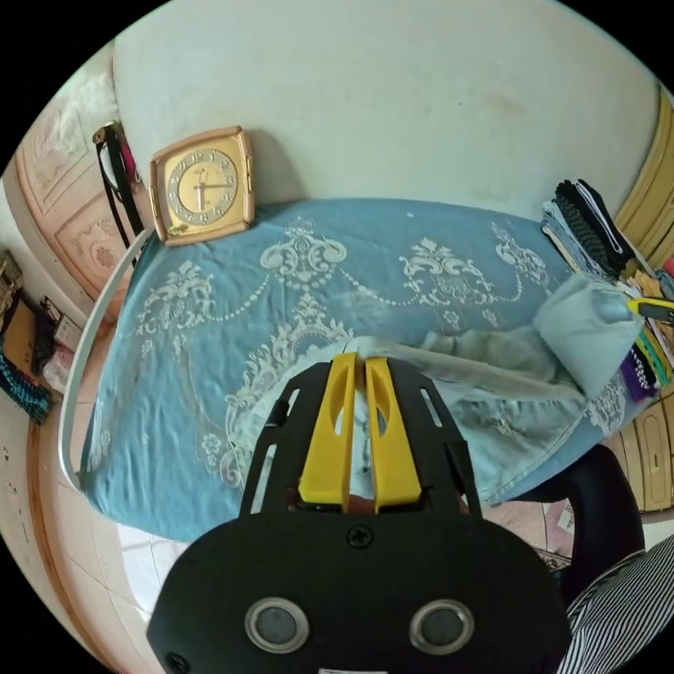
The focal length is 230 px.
**Question:** Tell me the distance from the viewpoint to pixel (251, 216). [cm] Format: JSON
**Answer:** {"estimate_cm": 81.8}

**Question:** Tell me the distance from the viewpoint to pixel (163, 279). [cm] Format: JSON
**Answer:** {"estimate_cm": 73.5}

**Question:** Tell me the distance from the viewpoint to pixel (363, 298). [cm] Format: JSON
**Answer:** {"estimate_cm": 64.2}

**Question:** Tell me the distance from the viewpoint to pixel (362, 307). [cm] Format: JSON
**Answer:** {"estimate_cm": 62.5}

**Question:** Tell me the distance from the viewpoint to pixel (276, 254). [cm] Format: JSON
**Answer:** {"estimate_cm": 75.4}

**Question:** Tell me the distance from the viewpoint to pixel (540, 283). [cm] Format: JSON
**Answer:** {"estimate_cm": 69.4}

**Question:** How far does pixel (265, 525) sit from pixel (163, 279)? [cm] Format: JSON
**Answer:** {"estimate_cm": 98.2}

